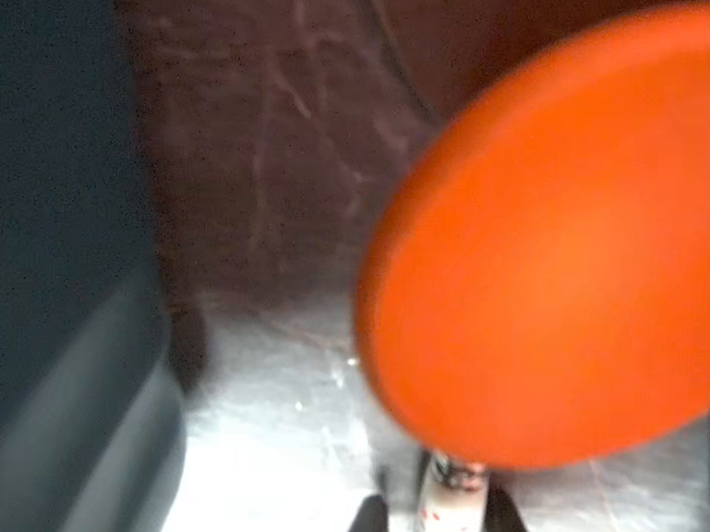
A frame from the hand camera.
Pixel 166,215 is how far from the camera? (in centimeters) 7.2 centimeters
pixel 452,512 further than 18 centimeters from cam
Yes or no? No
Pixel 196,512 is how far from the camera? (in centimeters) 11.8 centimeters
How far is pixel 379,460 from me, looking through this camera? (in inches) 3.7 inches
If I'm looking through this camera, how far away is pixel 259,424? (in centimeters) 9.5 centimeters
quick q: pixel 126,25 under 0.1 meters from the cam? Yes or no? Yes
